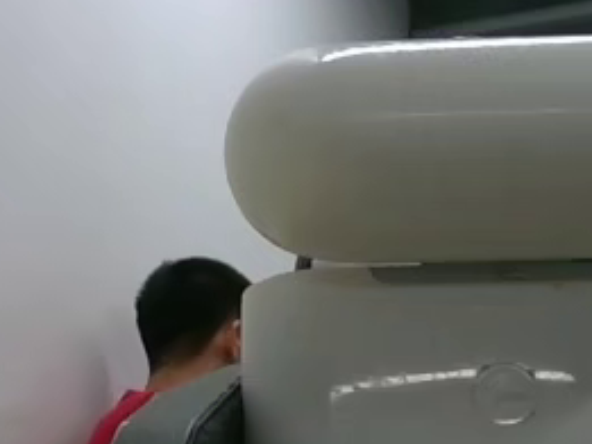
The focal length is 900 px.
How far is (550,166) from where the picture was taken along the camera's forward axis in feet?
0.27

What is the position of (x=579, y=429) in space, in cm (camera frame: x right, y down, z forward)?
(2.7, 2.0, 8.3)

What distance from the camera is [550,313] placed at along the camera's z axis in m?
0.09

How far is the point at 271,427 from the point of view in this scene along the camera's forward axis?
0.293 feet

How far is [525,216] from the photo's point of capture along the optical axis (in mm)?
84

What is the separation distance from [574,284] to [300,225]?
0.03 meters

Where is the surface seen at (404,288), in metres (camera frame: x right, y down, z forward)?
(0.011, 0.007, 0.091)

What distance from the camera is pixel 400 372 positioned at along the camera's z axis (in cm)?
8.7

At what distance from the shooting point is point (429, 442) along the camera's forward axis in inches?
3.31

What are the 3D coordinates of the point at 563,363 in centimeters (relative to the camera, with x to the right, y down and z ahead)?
(2.6, 1.4, 8.6)

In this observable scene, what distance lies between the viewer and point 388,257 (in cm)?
9.0

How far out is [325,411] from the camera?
87 mm

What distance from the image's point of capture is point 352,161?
83 mm
